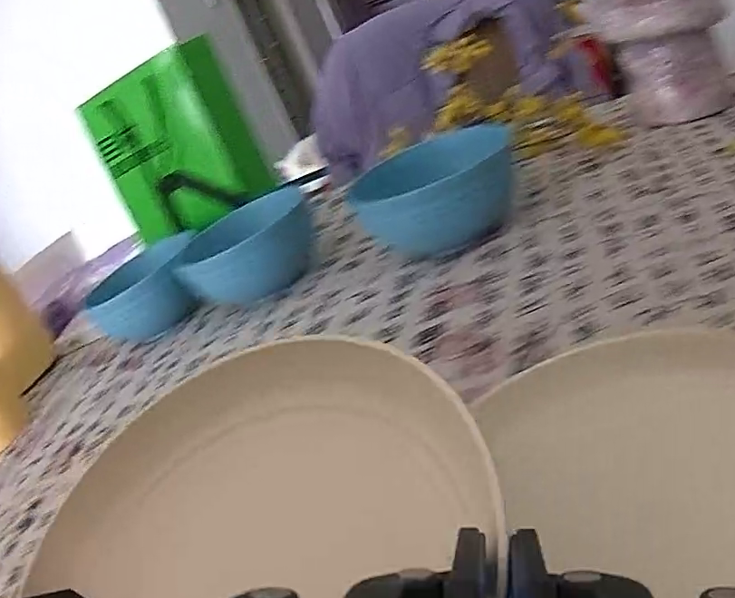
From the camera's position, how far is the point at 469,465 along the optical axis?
15.4 centimetres

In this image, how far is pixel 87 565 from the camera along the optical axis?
0.649ft

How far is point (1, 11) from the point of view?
2.801m

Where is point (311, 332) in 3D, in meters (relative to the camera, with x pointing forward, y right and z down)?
(0.521, -0.044, 0.025)

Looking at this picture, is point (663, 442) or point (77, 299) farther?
point (77, 299)

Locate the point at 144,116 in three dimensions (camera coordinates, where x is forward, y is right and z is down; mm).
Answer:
(744, -266, -215)

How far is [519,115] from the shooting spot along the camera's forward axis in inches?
25.22

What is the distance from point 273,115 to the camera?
11.767ft

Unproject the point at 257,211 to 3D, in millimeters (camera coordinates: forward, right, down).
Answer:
(689, -114, -90)

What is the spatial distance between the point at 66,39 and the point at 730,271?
3.243 meters

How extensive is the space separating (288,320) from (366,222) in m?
0.107

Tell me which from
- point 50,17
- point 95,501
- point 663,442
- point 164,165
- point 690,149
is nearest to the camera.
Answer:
point 95,501

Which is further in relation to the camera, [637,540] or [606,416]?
[606,416]

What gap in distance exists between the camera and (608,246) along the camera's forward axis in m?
0.435

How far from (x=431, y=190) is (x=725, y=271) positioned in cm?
21.0

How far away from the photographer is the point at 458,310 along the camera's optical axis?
1.472 feet

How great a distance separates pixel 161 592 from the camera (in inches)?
7.55

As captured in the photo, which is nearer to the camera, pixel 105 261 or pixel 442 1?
pixel 105 261

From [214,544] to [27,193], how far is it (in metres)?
3.644

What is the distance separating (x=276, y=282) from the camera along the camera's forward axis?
2.000 ft

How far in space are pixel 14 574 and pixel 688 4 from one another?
2.398 ft

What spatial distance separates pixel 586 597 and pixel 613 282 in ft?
1.096

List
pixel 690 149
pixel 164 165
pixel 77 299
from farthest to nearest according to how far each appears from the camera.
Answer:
pixel 77 299, pixel 164 165, pixel 690 149
